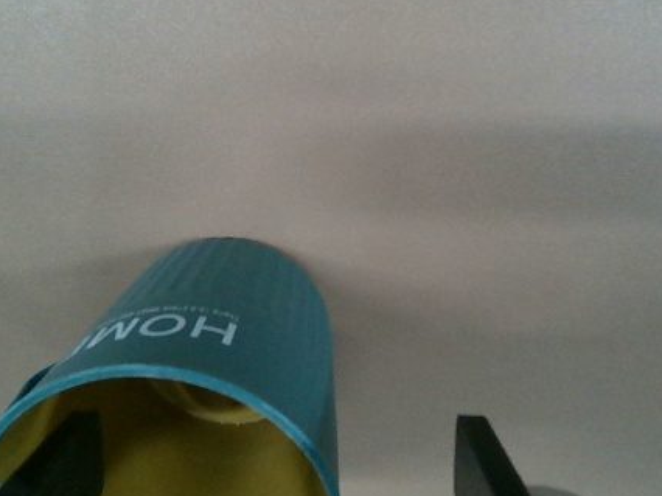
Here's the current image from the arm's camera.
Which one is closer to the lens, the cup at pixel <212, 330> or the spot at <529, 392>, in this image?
cup at pixel <212, 330>
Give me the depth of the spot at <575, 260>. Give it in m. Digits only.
0.213
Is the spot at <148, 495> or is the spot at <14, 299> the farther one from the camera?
spot at <14, 299>
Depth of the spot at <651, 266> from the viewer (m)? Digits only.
0.213
